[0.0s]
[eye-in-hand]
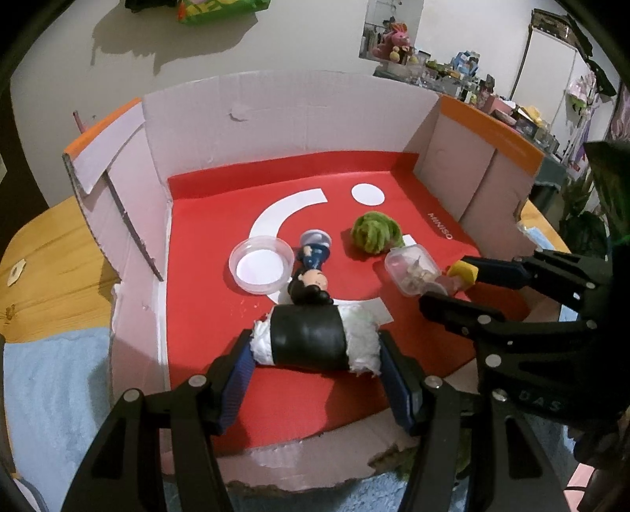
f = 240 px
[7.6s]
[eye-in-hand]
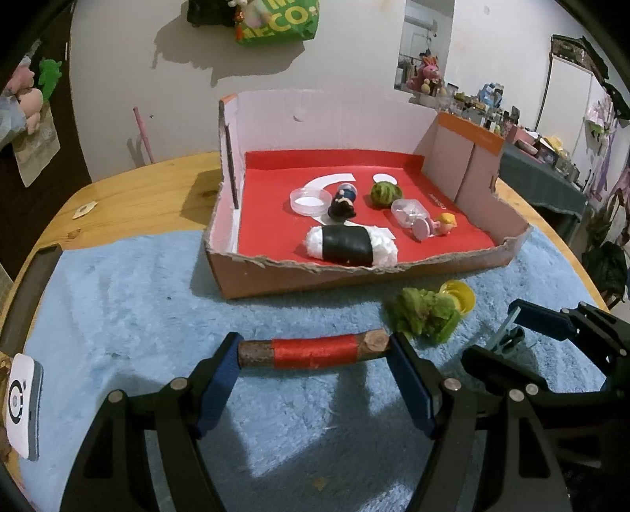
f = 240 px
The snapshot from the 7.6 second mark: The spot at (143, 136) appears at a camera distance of 81.4 cm.
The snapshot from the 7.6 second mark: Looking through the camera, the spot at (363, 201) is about 25.5 cm away.
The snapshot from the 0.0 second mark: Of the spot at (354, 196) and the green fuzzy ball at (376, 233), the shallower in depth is the green fuzzy ball at (376, 233).
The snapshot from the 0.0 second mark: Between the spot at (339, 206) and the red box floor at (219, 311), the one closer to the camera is the red box floor at (219, 311).
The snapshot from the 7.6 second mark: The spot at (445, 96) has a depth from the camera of 86.3 cm.
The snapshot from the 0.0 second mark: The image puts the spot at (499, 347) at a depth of 7.5 cm.
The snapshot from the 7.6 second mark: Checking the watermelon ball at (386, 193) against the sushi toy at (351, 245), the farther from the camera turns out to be the watermelon ball.
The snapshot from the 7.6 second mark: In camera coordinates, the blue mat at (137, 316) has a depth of 13.6 cm.
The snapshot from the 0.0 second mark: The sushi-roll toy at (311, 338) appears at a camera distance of 10.2 cm.
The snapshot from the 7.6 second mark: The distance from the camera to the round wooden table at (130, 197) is 27.0 cm.
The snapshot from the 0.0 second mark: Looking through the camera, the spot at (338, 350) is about 10.1 cm away.
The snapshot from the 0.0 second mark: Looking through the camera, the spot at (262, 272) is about 14.9 cm away.
